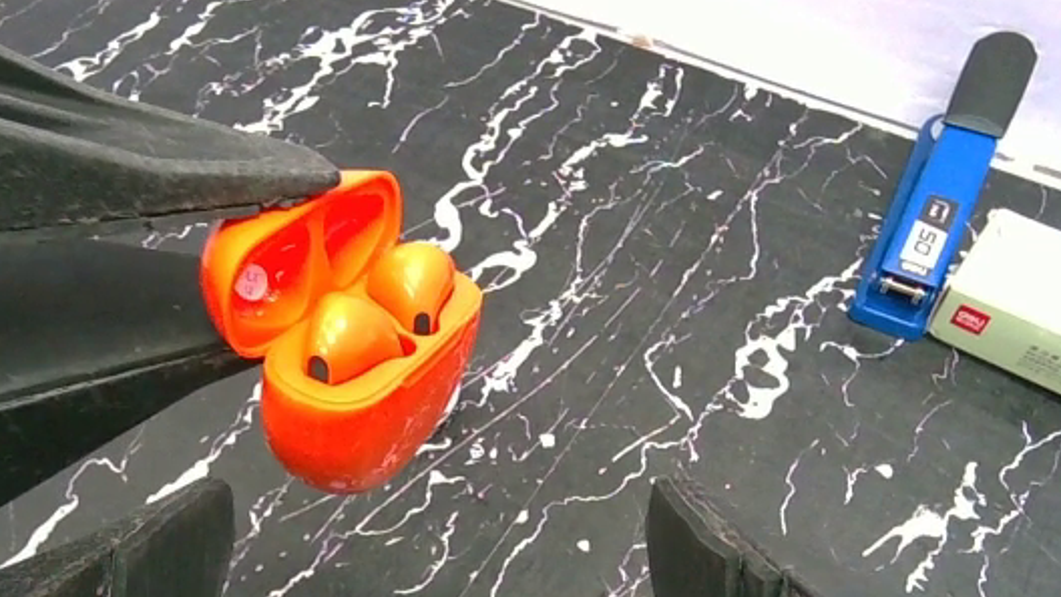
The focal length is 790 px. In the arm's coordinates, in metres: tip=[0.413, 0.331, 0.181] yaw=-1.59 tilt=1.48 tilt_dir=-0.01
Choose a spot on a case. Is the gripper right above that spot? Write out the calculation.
Case: pixel (344, 437)
Spot straight below the gripper: (438, 492)
Offset right in the image ~ -0.011 m
Offset up in the image ~ -0.005 m, after correcting for the viewing angle (in raw pixels, the point is above the landing spot)
Image right, in the arm's axes = (cos(yaw), sin(yaw)) = (cos(-1.59), sin(-1.59)) = (-0.019, -1.000)
Image up, in the arm's axes = (-sin(yaw), cos(yaw)) = (1.000, -0.019)
Move = offset right * image right + offset up * image up = -0.011 * (-0.019, -1.000) + (-0.005) * (1.000, -0.019) = (-0.005, 0.011) m
Target = tip + move = (0.413, 0.331) + (-0.005, 0.011) = (0.408, 0.342) m
Length of the move = sqrt((-0.005)**2 + 0.011**2) = 0.012 m
Lined up (within 0.02 m)? 0.012 < 0.02, so yes
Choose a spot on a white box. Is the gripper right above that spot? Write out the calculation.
White box: pixel (1031, 304)
Spot straight below the gripper: (438, 492)
Offset right in the image ~ 0.221 m
Offset up in the image ~ 0.133 m
Image right, in the arm's axes = (cos(yaw), sin(yaw)) = (cos(-1.59), sin(-1.59)) = (-0.019, -1.000)
Image up, in the arm's axes = (-sin(yaw), cos(yaw)) = (1.000, -0.019)
Move = offset right * image right + offset up * image up = 0.221 * (-0.019, -1.000) + 0.133 * (1.000, -0.019) = (0.129, -0.224) m
Target = tip + move = (0.413, 0.331) + (0.129, -0.224) = (0.542, 0.107) m
Length of the move = sqrt(0.129**2 + (-0.224)**2) = 0.258 m
Lined up (within 0.02 m)? 0.258 >= 0.02, so no
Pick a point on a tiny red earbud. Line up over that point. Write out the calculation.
Tiny red earbud: pixel (410, 280)
Spot straight below the gripper: (438, 492)
Offset right in the image ~ 0.000 m
Offset up in the image ~ 0.022 m
Image right, in the arm's axes = (cos(yaw), sin(yaw)) = (cos(-1.59), sin(-1.59)) = (-0.019, -1.000)
Image up, in the arm's axes = (-sin(yaw), cos(yaw)) = (1.000, -0.019)
Move = offset right * image right + offset up * image up = 0.000 * (-0.019, -1.000) + 0.022 * (1.000, -0.019) = (0.022, 0.000) m
Target = tip + move = (0.413, 0.331) + (0.022, 0.000) = (0.435, 0.331) m
Length of the move = sqrt(0.022**2 + 0.000**2) = 0.022 m
Lined up before moving (within 0.02 m)? 0.022 >= 0.02, so no
